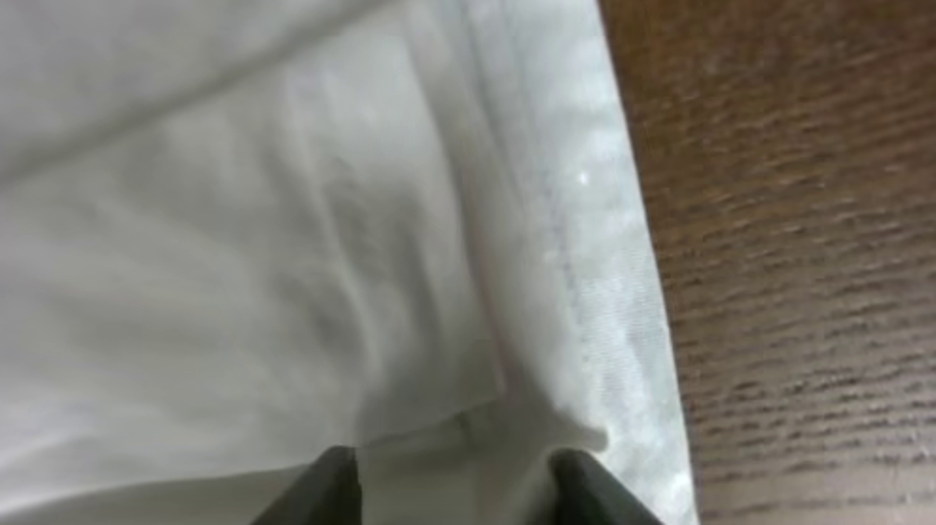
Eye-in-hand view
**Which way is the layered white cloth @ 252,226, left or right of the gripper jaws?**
left

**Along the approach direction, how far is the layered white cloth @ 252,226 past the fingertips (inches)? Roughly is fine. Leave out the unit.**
1

